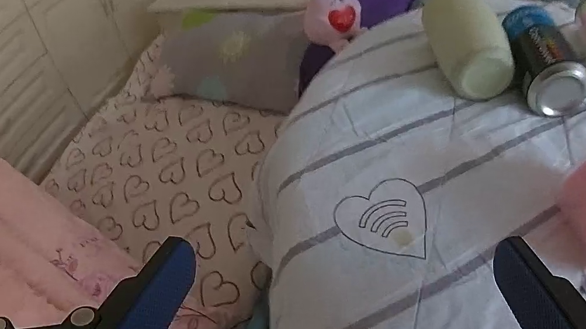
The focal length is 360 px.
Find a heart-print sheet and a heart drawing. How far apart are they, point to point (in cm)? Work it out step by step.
Heart-print sheet: at (163, 172), depth ≈ 89.9 cm
Heart drawing: at (382, 219), depth ≈ 24.1 cm
Difference across the image ≈ 51.7 cm
Depth difference = 89.9 − 24.1 = 65.8 cm
Distance = √(difference across the image² + depth difference²) = √(51.7² + 65.8²) = 83.7 cm
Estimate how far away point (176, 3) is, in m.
1.320
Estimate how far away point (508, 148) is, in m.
0.274
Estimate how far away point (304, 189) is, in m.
0.269
